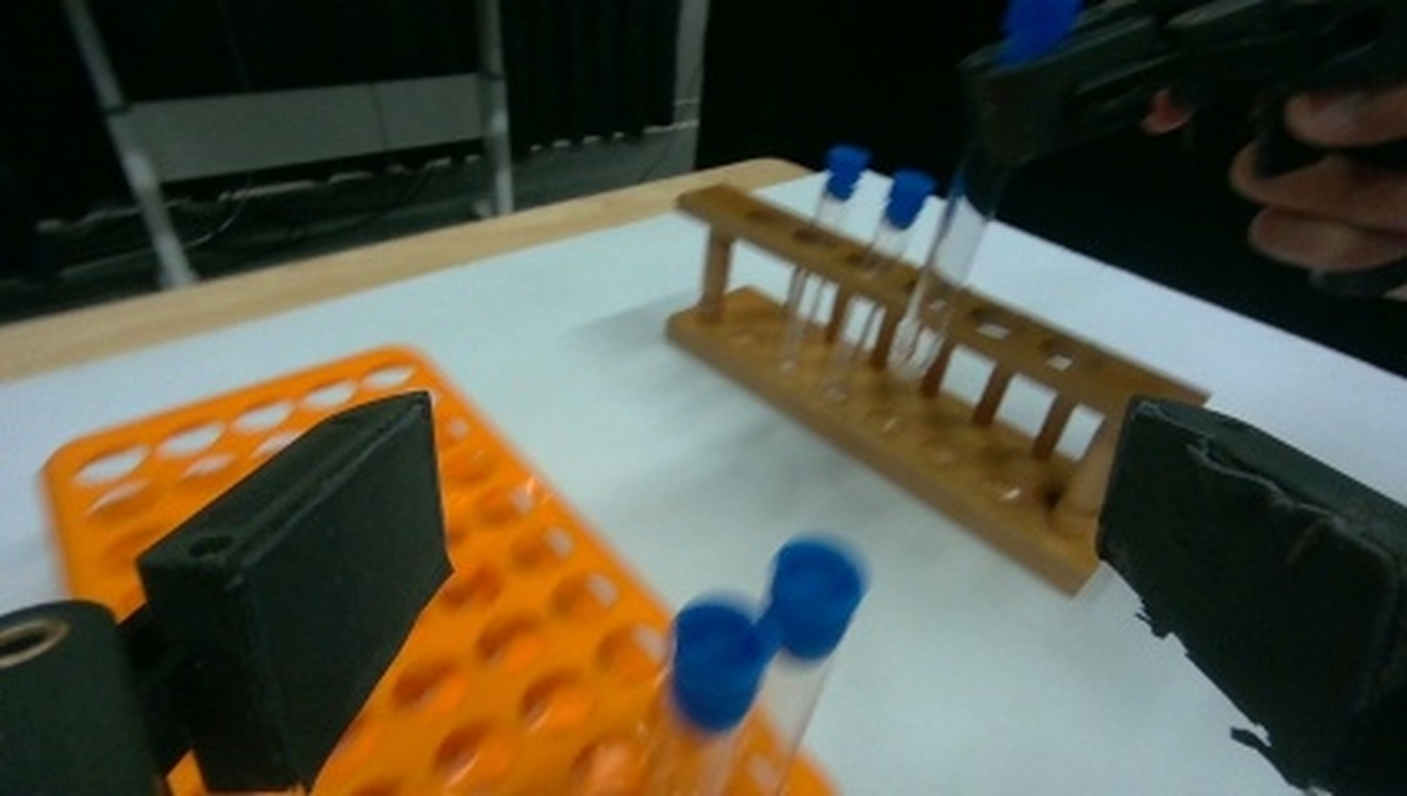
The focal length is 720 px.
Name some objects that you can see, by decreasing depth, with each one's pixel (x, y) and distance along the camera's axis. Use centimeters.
wooden test tube rack: [1036, 499], 30.8 cm
orange plastic rack: [542, 651], 18.9 cm

